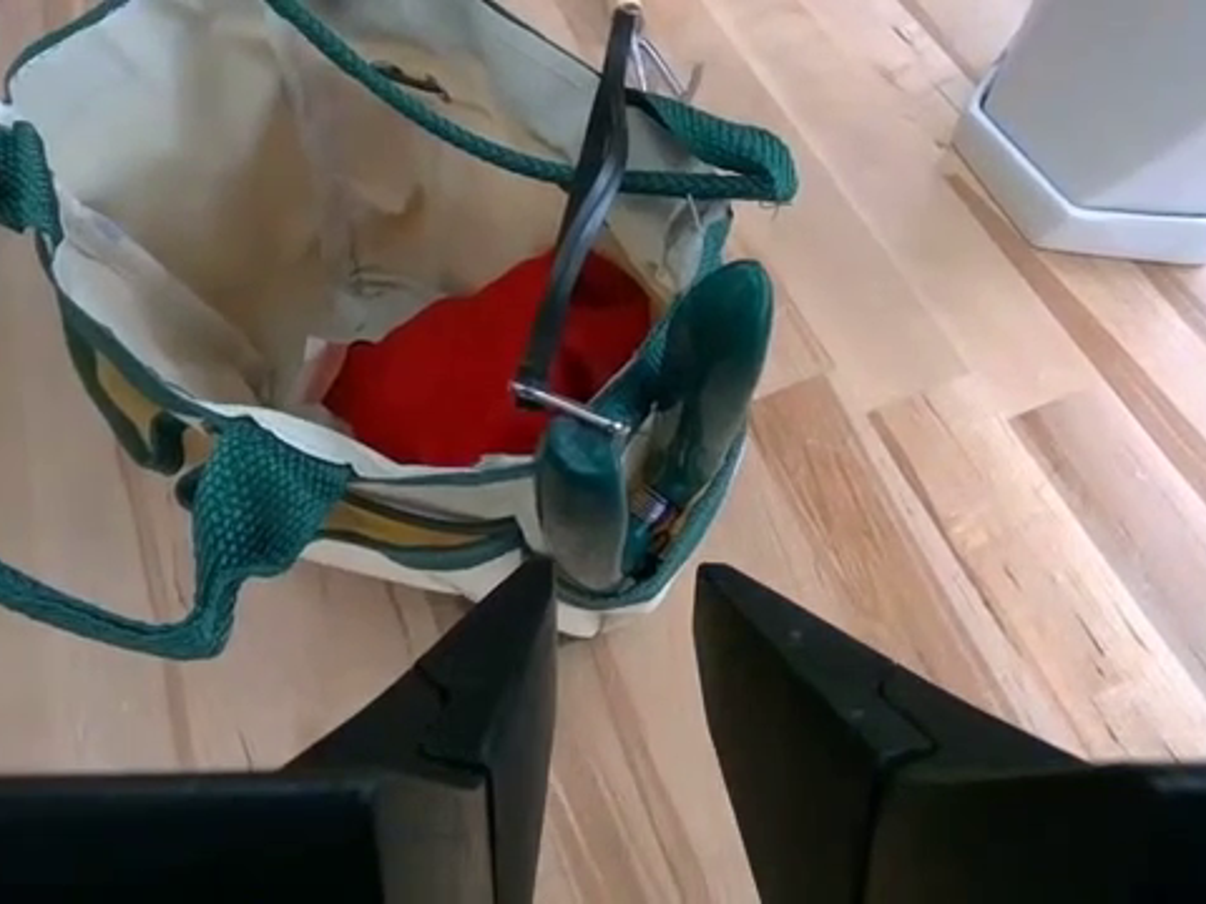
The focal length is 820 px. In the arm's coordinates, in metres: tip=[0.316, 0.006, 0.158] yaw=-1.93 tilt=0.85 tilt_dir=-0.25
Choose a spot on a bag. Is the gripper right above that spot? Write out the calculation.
Bag: pixel (330, 177)
Spot straight below the gripper: (659, 759)
Error right in the image ≈ -0.102 m
Error up in the image ≈ 0.182 m
Image right, in the arm's axes = (cos(yaw), sin(yaw)) = (cos(-1.93), sin(-1.93)) = (-0.352, -0.936)
Image up, in the arm's axes = (-sin(yaw), cos(yaw)) = (0.936, -0.352)
Move = error right · image right + error up · image up = -0.102 · (-0.352, -0.936) + 0.182 · (0.936, -0.352) = (0.206, 0.031) m
Target = tip + move = (0.316, 0.006) + (0.206, 0.031) = (0.522, 0.037) m
Length of the move = √(0.206² + 0.031²) = 0.208 m
Lined up (within 0.02 m)? 0.208 ≥ 0.02, so no
